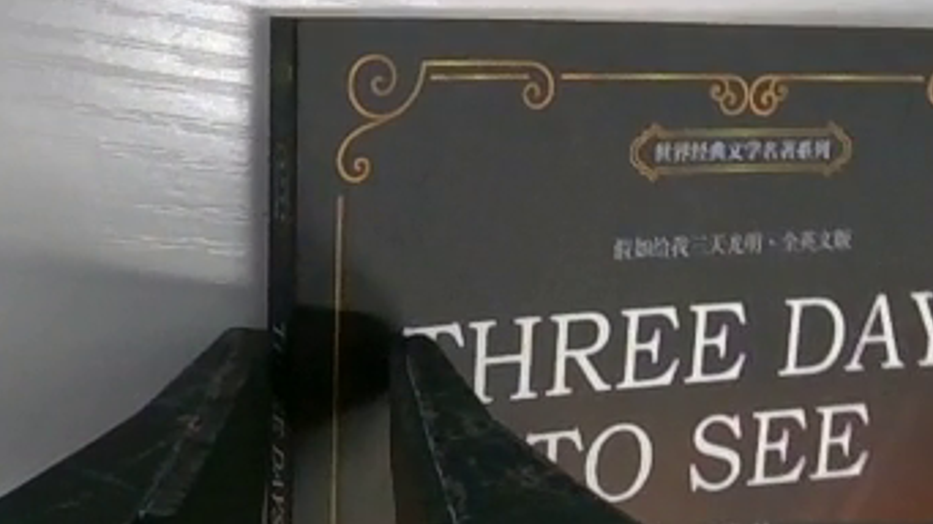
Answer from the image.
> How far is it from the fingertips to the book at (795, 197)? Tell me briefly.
The straight-line distance between the gripper tips and the book at (795, 197) is 77 millimetres.
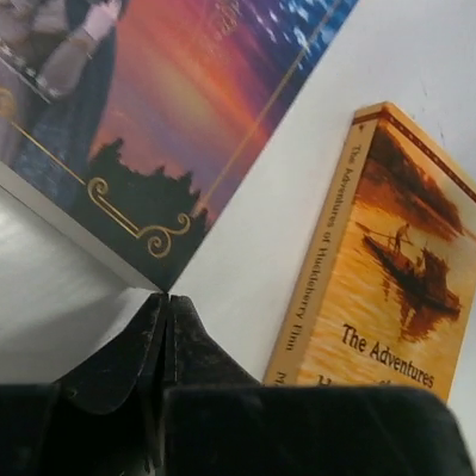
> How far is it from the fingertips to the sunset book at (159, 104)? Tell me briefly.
The straight-line distance between the gripper tips and the sunset book at (159, 104) is 61 millimetres.
